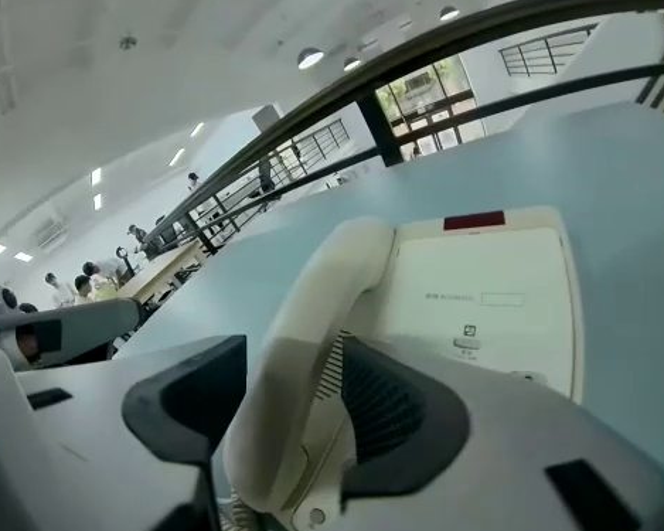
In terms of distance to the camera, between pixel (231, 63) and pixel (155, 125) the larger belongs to pixel (231, 63).
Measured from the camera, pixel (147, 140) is 221 cm away.
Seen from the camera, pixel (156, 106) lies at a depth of 210 cm.
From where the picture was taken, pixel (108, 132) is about 163 cm away.
